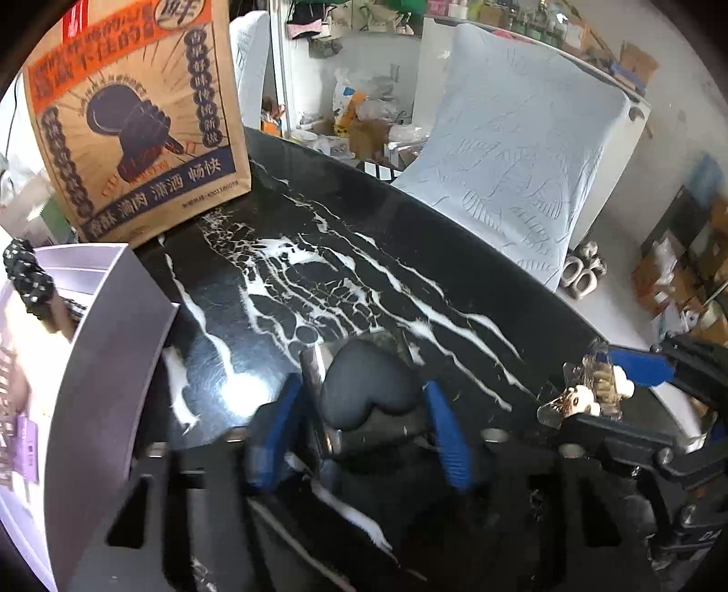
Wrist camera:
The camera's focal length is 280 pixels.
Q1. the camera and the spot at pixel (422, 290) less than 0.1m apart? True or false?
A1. false

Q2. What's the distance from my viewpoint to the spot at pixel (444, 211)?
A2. That's 0.596m.

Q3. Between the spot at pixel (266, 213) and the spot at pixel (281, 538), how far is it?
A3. They're about 0.206m apart.

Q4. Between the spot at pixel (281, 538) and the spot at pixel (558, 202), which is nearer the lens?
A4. That's the spot at pixel (281, 538).

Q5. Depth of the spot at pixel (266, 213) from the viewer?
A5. Looks like 0.195m.

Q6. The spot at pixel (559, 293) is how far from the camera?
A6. 1.108m.

